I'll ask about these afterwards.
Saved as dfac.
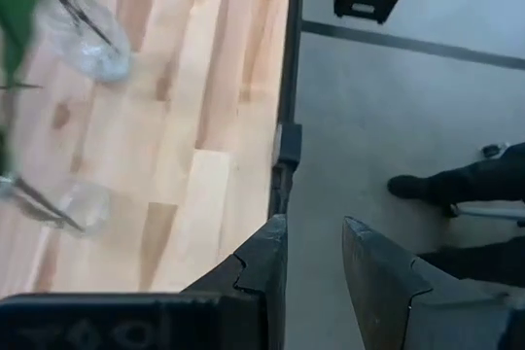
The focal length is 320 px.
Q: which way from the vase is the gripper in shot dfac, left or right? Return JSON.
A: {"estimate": "right"}
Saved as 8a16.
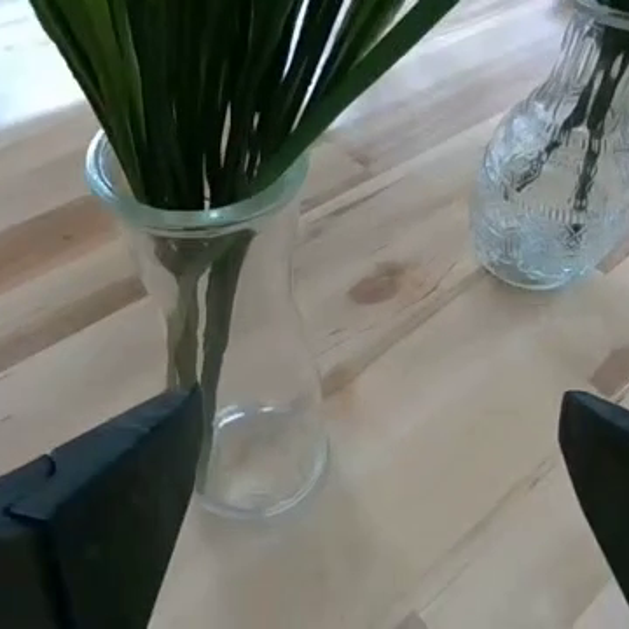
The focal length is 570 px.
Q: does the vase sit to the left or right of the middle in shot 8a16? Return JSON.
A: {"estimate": "right"}
